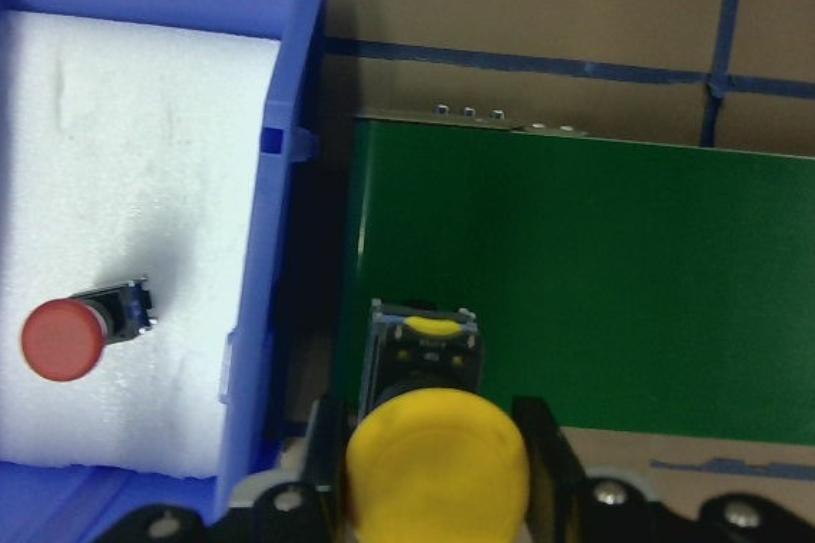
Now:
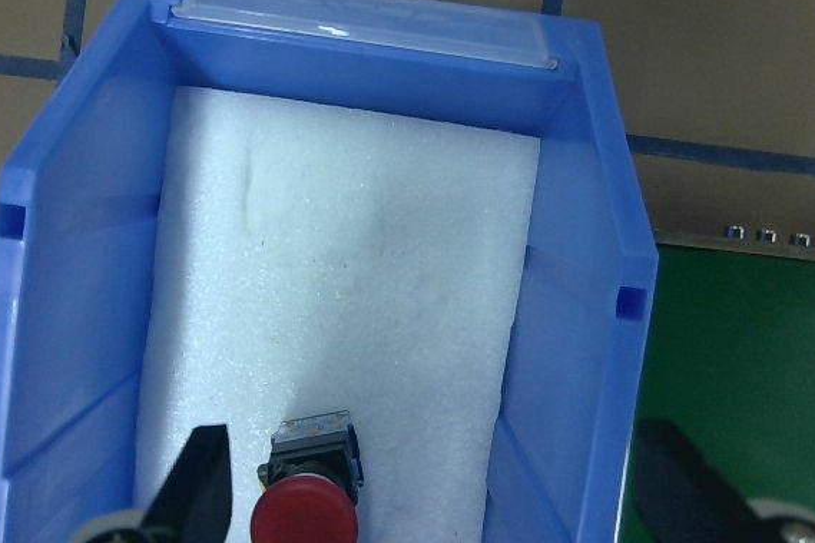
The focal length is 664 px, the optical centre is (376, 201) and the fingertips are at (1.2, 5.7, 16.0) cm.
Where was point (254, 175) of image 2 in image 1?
[64, 83]
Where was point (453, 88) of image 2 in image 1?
[212, 0]
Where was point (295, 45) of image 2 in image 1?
out of view
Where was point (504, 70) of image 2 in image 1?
out of view
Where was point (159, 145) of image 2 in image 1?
out of view
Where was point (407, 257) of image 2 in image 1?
[191, 144]
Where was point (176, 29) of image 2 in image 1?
out of view
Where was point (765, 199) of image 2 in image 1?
[511, 95]
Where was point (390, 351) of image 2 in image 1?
[179, 224]
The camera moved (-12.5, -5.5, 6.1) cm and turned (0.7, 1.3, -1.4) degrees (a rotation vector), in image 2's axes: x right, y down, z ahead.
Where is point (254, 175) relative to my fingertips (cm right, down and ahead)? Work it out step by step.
In image 1: (64, 83)
Lens distortion: small
With the camera's turn undone = (64, 83) rotated by (-0.7, -1.3, 1.4) degrees = (49, 82)
Shift in x = 49 - 254 = -205 px
Pixels from centre = 49 - 376 = -327 px
Depth = (focal length * move right - pixels from centre * move ahead) / shift = (664 * (-12.5) - (-327) * 6.1) / (-205) = (-8300 - (-1994.7)) / (-205) = -6305.3 / (-205) = 30.8 cm
Right of the camera = (x - centre x) * depth / focal length = (254 - 376) * 30.8 / 664 = -5.7 cm
Down from the camera = (y - centre y) * depth / focal length = (175 - 201) * 30.8 / 664 = -1.2 cm
Offset = (right, down, depth) - fingertips = (-5.7, -1.2, 30.8) - (1.2, 5.7, 16.0) = (-6.9, -6.9, 14.8) cm
If I closed now, would that point be between the fingertips? no
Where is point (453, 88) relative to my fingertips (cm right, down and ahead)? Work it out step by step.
In image 1: (212, 0)
Lens distortion: small
With the camera's turn undone = (212, 0) rotated by (-0.7, -1.3, 1.4) degrees = (201, 4)
Shift in x = 201 - 453 = -252 px
Pixels from centre = 201 - 376 = -175 px
Depth = (focal length * move right - pixels from centre * move ahead) / shift = (664 * (-12.5) - (-175) * 6.1) / (-252) = (-8300 - (-1067.5)) / (-252) = -7232.5 / (-252) = 28.7 cm
Right of the camera = (x - centre x) * depth / focal length = (453 - 376) * 28.7 / 664 = 3.3 cm
Down from the camera = (y - centre y) * depth / focal length = (88 - 201) * 28.7 / 664 = -4.9 cm
Offset = (right, down, depth) - fingertips = (3.3, -4.9, 28.7) - (1.2, 5.7, 16.0) = (2.1, -10.6, 12.7) cm
If I closed now, would that point be between the fingertips? no
